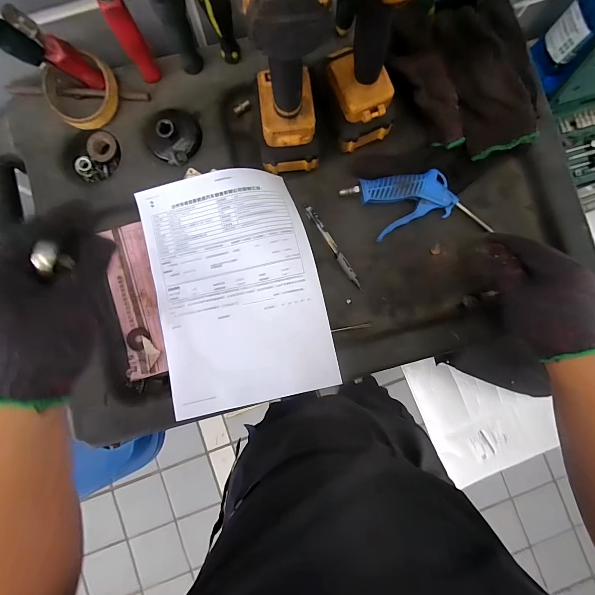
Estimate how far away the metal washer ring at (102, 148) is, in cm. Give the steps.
Edges: (85, 146), (119, 146)
Actual size across the line of sight ≈ 4.5 cm
Size in the image = 119 − 85 = 34 px
Focal length ≈ 310 px
Distance from the camera = focal length × actual size ÷ size in the image = 310 × 4.5 ÷ 34 = 41.0 cm
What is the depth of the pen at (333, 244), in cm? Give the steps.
Edges: (306, 206), (360, 289)
Actual size across the line of sight ≈ 13.7 cm
Size in the image = √((360 − 306)² + (289 − 206)²) = 99 px
Distance from the camera = focal length × actual size ÷ size in the image = 310 × 13.7 ÷ 99 = 42.9 cm
